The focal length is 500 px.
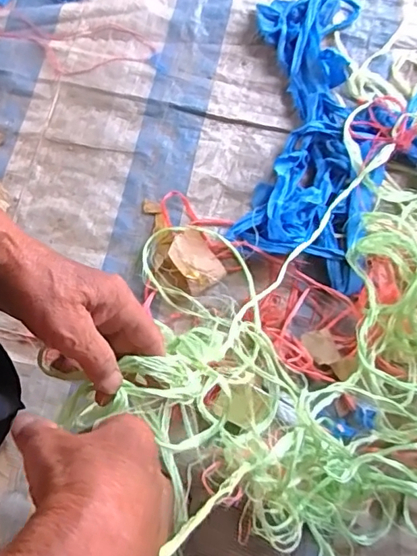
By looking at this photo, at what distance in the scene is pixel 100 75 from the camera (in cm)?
80.0

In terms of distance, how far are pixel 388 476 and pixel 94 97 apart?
0.692m

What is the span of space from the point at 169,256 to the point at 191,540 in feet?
1.189

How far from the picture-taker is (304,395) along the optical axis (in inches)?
26.12

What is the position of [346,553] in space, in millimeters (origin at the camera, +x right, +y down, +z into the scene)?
(169, 361, 734)

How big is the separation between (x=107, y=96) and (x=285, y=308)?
44.5 cm

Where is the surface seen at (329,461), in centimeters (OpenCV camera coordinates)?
(14.0, 22.9, 68.8)

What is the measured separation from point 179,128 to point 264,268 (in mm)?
270

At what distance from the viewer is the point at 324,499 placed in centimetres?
70.2

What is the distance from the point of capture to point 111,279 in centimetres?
35.1

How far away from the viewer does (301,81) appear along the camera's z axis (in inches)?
34.17

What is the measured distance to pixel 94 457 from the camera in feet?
0.802

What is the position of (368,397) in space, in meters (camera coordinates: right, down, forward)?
(0.190, 0.147, 0.694)

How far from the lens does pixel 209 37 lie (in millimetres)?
882

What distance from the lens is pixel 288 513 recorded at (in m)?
0.672

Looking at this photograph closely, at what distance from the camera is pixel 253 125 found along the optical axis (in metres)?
0.848
